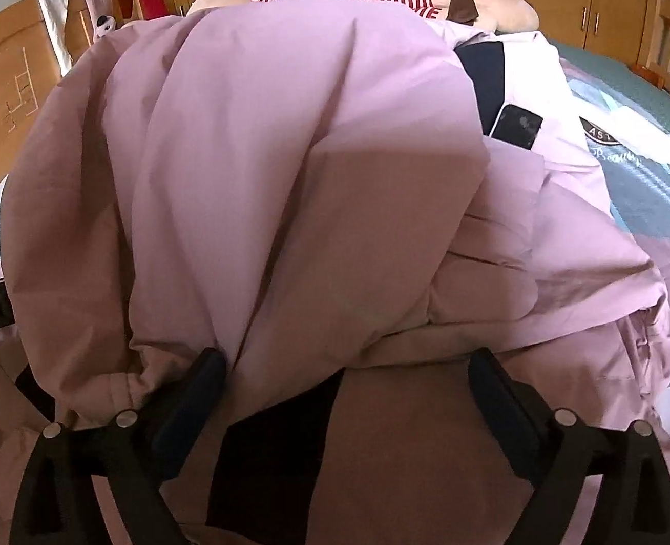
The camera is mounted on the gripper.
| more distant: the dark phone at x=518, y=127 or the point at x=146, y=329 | dark phone at x=518, y=127 |
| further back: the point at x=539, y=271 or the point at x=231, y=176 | point at x=539, y=271 |
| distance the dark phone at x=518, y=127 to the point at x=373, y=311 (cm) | 13.0 |
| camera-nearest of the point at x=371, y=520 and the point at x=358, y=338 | point at x=371, y=520 |
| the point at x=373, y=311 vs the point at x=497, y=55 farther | point at x=497, y=55 |
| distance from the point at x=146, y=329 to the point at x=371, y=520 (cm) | 10.4 |
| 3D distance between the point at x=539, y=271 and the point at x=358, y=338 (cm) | 8.8 |
